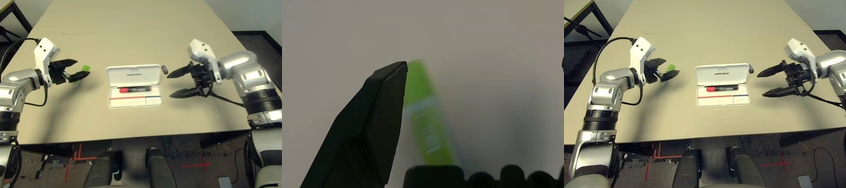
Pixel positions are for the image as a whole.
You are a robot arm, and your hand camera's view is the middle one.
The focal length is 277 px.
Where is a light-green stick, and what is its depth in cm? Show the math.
Pixel: (425, 118)
Edges: (410, 120), (438, 111)
Size in pixels = sqrt((438 - 410)^2 + (120 - 111)^2) = 29 px
Actual size: about 2.1 cm
Distance = focal length * actual size / size in pixels = 277 * 2.1 / 29 = 20.1 cm
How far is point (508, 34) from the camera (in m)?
0.226
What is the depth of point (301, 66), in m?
0.229
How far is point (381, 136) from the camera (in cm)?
9.0
